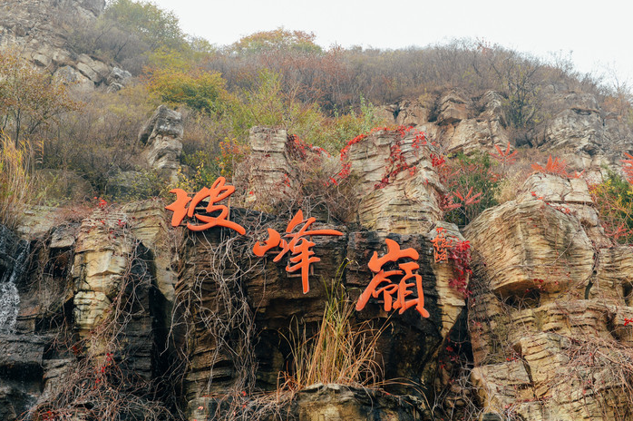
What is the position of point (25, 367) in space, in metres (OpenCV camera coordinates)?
(-3.13, 1.68, 5.92)

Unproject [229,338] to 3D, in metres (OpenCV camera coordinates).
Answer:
(-0.93, 1.37, 5.90)

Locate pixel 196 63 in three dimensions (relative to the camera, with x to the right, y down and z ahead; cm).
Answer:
(-453, -552, 2096)

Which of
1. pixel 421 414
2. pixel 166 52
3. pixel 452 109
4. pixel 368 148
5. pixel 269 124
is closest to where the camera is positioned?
pixel 421 414

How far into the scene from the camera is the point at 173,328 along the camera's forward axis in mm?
6380

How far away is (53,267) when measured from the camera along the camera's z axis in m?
7.09

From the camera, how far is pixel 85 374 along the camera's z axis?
225 inches

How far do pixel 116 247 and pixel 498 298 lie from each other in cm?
461

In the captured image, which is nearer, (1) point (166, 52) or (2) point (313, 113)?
(2) point (313, 113)

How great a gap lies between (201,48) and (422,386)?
72.0 feet

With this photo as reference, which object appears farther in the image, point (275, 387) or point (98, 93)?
point (98, 93)

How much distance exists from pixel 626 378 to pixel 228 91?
15224mm

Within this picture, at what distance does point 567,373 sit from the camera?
17.7ft

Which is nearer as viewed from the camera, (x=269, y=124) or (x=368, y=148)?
(x=368, y=148)

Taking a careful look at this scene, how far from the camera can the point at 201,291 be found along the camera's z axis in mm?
6046

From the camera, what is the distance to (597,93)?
20604 millimetres

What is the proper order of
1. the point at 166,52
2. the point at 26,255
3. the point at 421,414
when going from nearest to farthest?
the point at 421,414 → the point at 26,255 → the point at 166,52

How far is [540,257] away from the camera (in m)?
6.50

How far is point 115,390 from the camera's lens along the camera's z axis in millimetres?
5570

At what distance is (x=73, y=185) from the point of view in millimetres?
10954

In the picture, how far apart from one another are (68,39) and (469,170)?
15.4 meters

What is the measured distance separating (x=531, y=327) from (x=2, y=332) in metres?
6.06

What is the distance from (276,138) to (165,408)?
424 centimetres
